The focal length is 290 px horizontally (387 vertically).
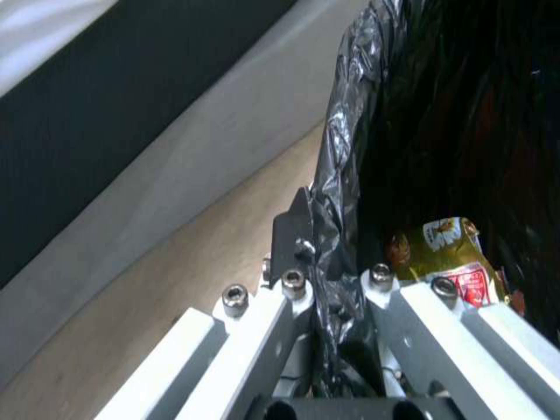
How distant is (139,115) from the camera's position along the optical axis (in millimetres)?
363

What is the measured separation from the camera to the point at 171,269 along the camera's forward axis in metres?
0.537

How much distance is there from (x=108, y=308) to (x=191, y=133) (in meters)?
0.306

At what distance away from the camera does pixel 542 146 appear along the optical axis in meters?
0.173

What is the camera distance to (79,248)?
1.467 feet

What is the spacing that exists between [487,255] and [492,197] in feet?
0.116

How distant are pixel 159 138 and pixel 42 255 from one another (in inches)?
8.63

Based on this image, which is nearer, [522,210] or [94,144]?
[522,210]

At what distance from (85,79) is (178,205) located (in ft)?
0.787

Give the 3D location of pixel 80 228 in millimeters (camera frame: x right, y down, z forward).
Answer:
(-296, 14, 426)

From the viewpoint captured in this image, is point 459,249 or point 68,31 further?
point 68,31

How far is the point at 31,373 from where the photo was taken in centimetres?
51.8

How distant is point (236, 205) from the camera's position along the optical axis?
0.564m

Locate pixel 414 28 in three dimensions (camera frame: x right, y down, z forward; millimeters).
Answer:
(65, -67, 136)

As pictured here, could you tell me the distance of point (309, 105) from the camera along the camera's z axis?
1.948 feet

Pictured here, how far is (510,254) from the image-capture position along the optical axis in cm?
20.5

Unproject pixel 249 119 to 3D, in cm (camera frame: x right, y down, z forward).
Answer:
(-5.0, -12.7, 50.2)

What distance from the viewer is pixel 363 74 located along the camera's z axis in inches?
4.86

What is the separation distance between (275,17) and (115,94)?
25.2 cm

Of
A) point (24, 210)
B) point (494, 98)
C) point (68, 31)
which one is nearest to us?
point (494, 98)

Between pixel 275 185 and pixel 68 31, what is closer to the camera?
pixel 68 31

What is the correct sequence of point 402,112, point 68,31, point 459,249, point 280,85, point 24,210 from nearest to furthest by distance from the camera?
point 402,112, point 459,249, point 68,31, point 24,210, point 280,85

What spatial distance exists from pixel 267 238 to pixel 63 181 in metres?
0.300
